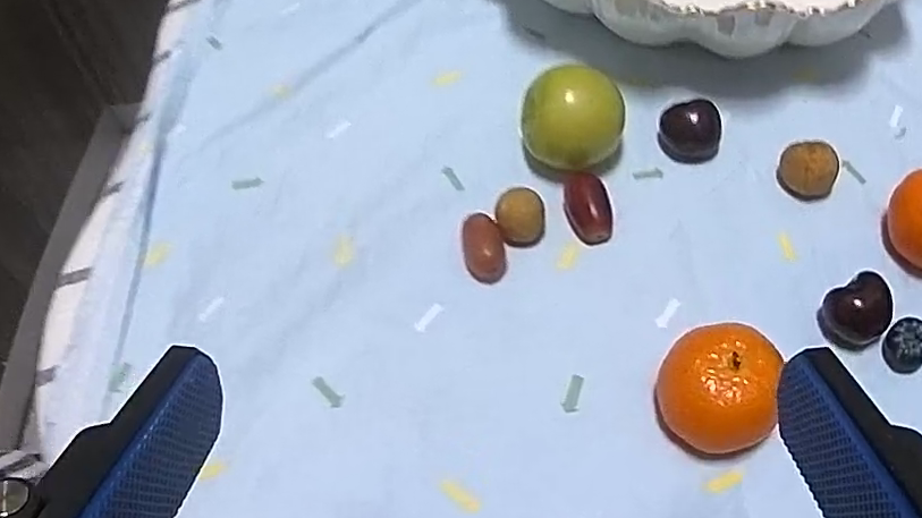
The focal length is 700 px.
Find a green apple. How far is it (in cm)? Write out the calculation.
Pixel: (572, 117)
Opposite edges: (572, 64), (572, 172)
Size in the image = 172 - 64 = 108 px
Physical size: about 4.8 cm
Depth = focal length * physical size / size in the image = 700 * 4.8 / 108 = 31.1 cm
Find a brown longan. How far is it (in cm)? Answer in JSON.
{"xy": [805, 169], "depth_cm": 29.4}
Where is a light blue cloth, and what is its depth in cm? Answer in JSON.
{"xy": [396, 460], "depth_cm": 23.9}
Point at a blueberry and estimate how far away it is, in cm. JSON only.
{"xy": [910, 344], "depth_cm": 23.7}
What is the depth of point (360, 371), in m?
0.265
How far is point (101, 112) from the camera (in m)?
0.963
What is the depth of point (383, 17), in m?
0.407
